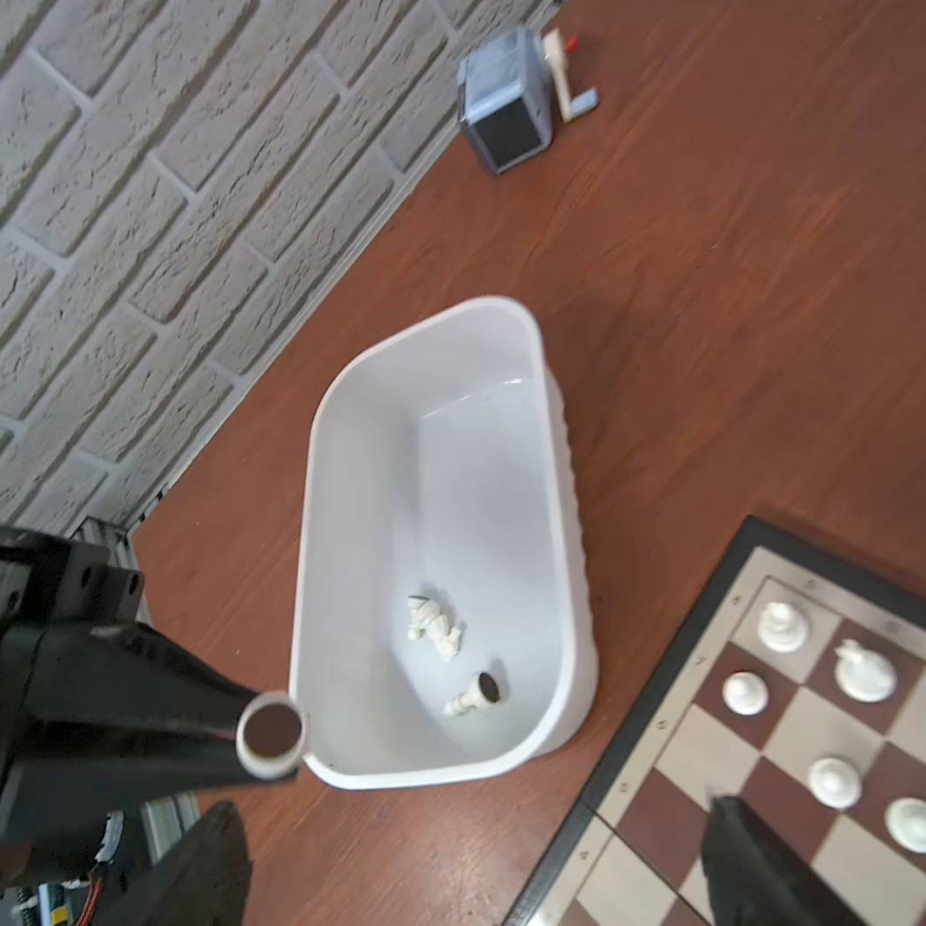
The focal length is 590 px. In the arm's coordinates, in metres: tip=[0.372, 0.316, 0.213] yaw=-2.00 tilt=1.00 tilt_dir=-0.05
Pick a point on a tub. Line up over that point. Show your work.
Tub: pixel (441, 460)
Going straight down, the gripper lands at: (693, 803)
Error right in the image ≈ -0.142 m
Error up in the image ≈ 0.200 m
Image right, in the arm's axes = (cos(yaw), sin(yaw)) = (cos(-2.00), sin(-2.00)) = (-0.416, -0.909)
Image up, in the arm's axes = (-sin(yaw), cos(yaw)) = (0.909, -0.416)
Move = error right × image right + error up × image up = -0.142 × (-0.416, -0.909) + 0.200 × (0.909, -0.416) = (0.241, 0.046) m
Goal = tip + move = (0.372, 0.316) + (0.241, 0.046) = (0.613, 0.362) m
Distance to move = √(0.241² + 0.046²) = 0.245 m
Lined up before the move (within 0.02 m)? 0.245 ≥ 0.02, so no
